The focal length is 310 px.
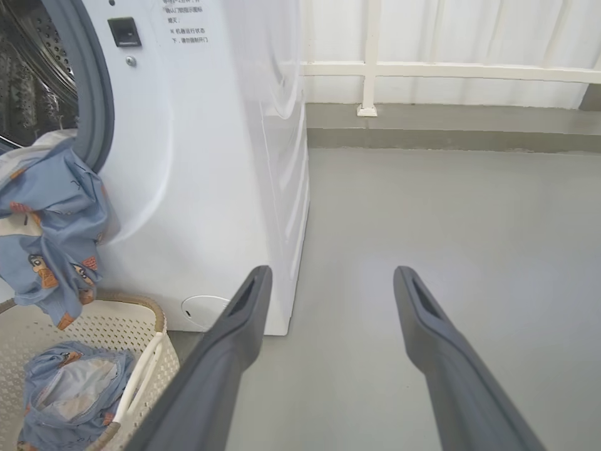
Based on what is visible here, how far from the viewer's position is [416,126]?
99.0 cm

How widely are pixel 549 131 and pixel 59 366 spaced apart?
1347mm

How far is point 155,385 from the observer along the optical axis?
15.88 inches

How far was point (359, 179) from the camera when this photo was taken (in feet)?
2.98

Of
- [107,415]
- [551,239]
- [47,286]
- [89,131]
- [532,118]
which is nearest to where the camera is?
[89,131]

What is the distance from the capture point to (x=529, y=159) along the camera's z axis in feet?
3.05

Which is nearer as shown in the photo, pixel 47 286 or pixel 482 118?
pixel 47 286

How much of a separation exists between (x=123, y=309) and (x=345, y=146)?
2.628ft

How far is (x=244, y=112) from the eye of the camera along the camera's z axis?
0.28 meters

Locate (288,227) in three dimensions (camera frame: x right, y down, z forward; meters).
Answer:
(-0.018, 0.002, 0.490)

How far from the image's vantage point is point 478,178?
86.5cm

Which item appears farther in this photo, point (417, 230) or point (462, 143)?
point (462, 143)

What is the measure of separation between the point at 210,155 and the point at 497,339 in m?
0.53

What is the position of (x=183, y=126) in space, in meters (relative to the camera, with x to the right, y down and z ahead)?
(-0.107, -0.091, 0.289)

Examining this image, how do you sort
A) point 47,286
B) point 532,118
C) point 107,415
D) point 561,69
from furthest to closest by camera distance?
1. point 532,118
2. point 561,69
3. point 107,415
4. point 47,286

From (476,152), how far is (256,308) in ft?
3.63

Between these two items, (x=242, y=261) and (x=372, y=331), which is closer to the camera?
(x=242, y=261)

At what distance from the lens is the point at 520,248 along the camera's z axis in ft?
2.12

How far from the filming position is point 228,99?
0.27m

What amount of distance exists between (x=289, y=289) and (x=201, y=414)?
1.575 feet

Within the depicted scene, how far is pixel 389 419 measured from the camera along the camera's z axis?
0.43 meters

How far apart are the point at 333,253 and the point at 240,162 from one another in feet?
1.38

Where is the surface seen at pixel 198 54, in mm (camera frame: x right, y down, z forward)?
(-81, -136, 247)
